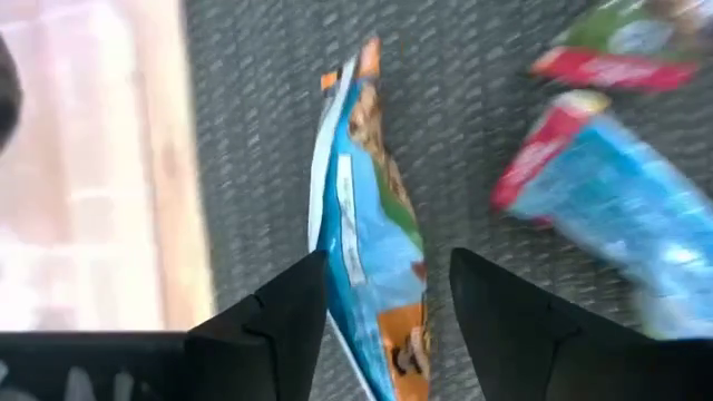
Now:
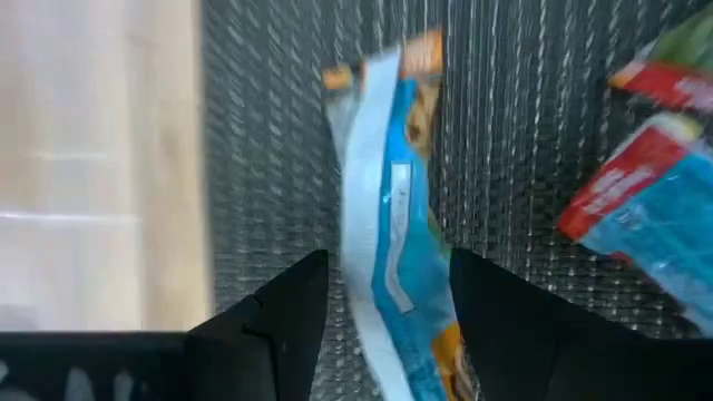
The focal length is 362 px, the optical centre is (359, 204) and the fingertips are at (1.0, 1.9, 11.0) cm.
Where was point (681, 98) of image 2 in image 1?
[589, 75]
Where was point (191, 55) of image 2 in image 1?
[181, 75]
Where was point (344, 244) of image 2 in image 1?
[311, 231]
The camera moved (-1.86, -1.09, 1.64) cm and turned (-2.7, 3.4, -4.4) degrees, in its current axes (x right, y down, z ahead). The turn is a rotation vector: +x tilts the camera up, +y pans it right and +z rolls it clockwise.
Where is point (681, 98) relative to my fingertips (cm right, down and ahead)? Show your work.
In image 1: (589, 75)
Lens distortion: small
Corrected for the turn = (589, 75) rotated by (2.7, -3.4, 4.4) degrees = (573, 78)
Disparity in x = 573 - 681 = -108 px
Pixels from centre = 573 - 359 = 214 px
Depth = (focal length × move right - pixels from centre × move ahead) / disparity = (362 × (-1.86) - 214 × 1.64) / (-108) = (-673.32 - 350.96) / (-108) = -1024.28 / (-108) = 9.5 cm
Right of the camera = (x - centre x) × depth / focal length = (681 - 359) × 9.5 / 362 = 8.5 cm
Down from the camera = (y - centre y) × depth / focal length = (98 - 204) × 9.5 / 362 = -2.8 cm
Offset = (right, down, depth) - fingertips = (8.5, -2.8, 9.5) - (1.0, 1.9, 11.0) = (7.5, -4.7, -1.5) cm
Between the fingers? no
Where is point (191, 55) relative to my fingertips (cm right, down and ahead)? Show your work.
In image 1: (181, 75)
Lens distortion: small
Corrected for the turn = (181, 75) rotated by (2.7, -3.4, 4.4) degrees = (161, 36)
Disparity in x = 161 - 191 = -30 px
Pixels from centre = 161 - 359 = -198 px
Depth = (focal length × move right - pixels from centre × move ahead) / disparity = (362 × (-1.86) - (-198) × 1.64) / (-30) = (-673.32 - (-324.72)) / (-30) = -348.6 / (-30) = 11.6 cm
Right of the camera = (x - centre x) × depth / focal length = (191 - 359) × 11.6 / 362 = -5.4 cm
Down from the camera = (y - centre y) × depth / focal length = (55 - 204) × 11.6 / 362 = -4.8 cm
Offset = (right, down, depth) - fingertips = (-5.4, -4.8, 11.6) - (1.0, 1.9, 11.0) = (-6.4, -6.7, 0.6) cm
Between the fingers? no
